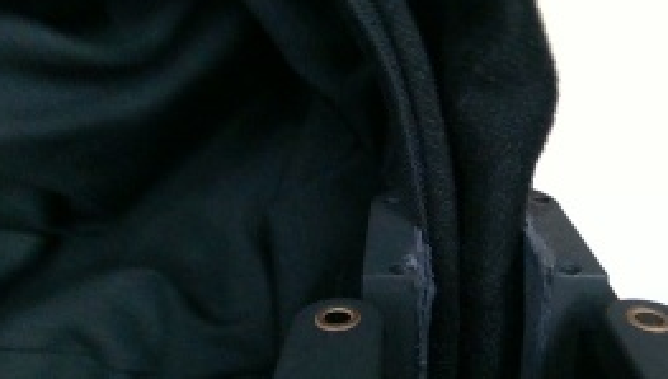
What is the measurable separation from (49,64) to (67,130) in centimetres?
1.6

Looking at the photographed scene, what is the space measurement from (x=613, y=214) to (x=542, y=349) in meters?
0.118

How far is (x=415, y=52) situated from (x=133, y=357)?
11.1 cm

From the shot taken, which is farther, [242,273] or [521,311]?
[242,273]

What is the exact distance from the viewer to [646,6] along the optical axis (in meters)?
0.188

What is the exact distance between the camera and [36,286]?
0.503ft

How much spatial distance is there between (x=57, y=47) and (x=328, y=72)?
0.067 meters

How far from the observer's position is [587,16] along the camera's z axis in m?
0.191

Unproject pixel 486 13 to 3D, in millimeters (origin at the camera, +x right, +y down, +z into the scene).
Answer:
(20, -23, 71)

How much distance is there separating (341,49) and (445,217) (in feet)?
0.147

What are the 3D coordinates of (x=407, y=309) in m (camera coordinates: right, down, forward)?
(0.010, 0.016, 0.072)

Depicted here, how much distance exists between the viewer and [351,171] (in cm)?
13.5

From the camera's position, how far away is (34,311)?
0.148 m

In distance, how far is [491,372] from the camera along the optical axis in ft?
0.252

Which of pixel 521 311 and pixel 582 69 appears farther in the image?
pixel 582 69

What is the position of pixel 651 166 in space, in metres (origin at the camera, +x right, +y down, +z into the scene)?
(0.105, -0.008, 0.170)

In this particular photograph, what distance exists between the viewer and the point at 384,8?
0.254ft

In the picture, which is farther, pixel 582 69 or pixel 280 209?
pixel 582 69

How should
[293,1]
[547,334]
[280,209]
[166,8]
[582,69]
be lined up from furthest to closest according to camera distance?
[582,69] → [280,209] → [166,8] → [293,1] → [547,334]

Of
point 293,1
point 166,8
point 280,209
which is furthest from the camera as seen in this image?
point 280,209

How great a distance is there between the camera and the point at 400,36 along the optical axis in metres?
0.077

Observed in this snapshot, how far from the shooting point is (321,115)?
0.460 feet

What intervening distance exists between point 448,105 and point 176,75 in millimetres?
81
